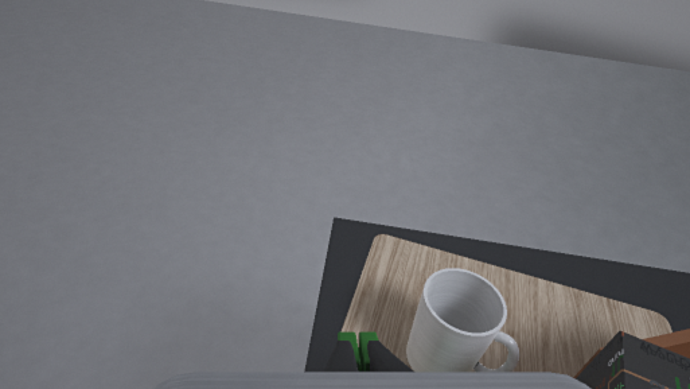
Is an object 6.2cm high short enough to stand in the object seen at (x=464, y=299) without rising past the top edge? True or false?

true

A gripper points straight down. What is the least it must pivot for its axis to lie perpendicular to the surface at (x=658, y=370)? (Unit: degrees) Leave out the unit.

0

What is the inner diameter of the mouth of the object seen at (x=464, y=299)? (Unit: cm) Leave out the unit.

7.3

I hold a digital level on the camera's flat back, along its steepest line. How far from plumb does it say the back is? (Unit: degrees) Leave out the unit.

38

